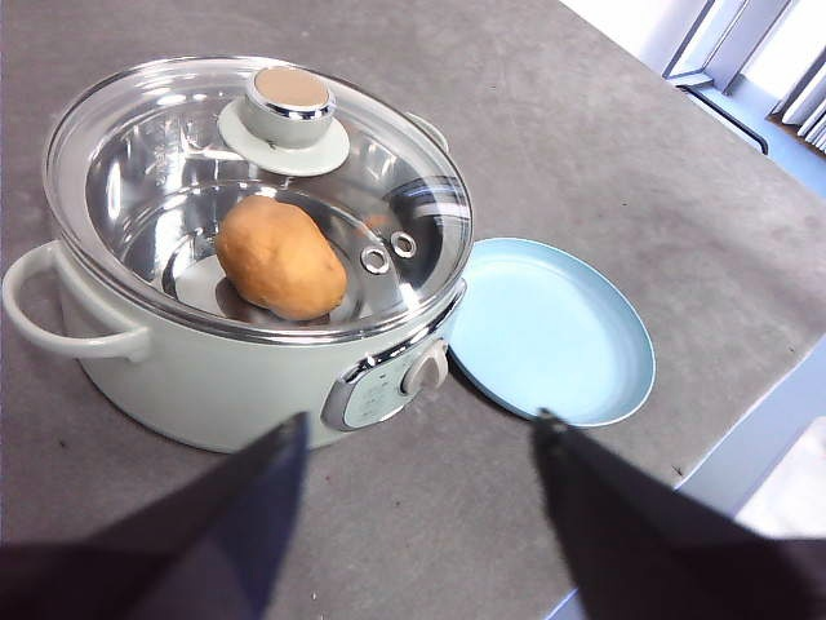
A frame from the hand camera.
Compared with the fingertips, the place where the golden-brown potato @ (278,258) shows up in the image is higher.
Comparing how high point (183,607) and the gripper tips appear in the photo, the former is lower.
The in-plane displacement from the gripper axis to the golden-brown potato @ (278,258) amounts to 9.0 centimeters left and 2.6 centimeters down.
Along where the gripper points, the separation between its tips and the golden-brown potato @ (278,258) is 23.7 centimeters.
